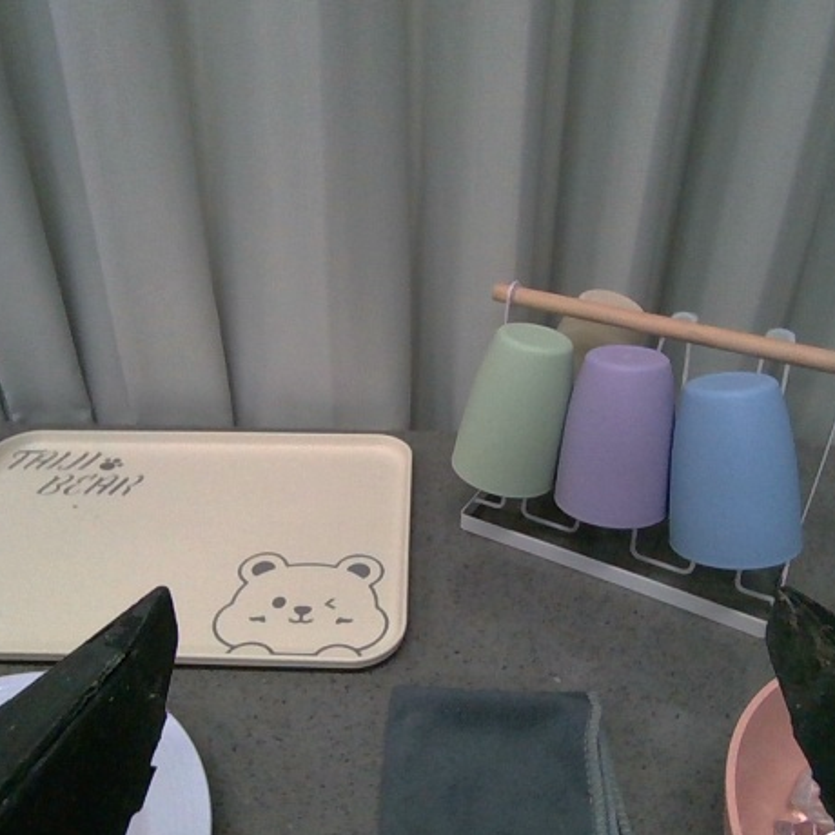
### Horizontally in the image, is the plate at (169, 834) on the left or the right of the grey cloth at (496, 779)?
left

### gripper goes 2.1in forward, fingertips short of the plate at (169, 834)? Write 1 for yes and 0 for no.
1

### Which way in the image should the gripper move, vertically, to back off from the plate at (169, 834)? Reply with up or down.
up

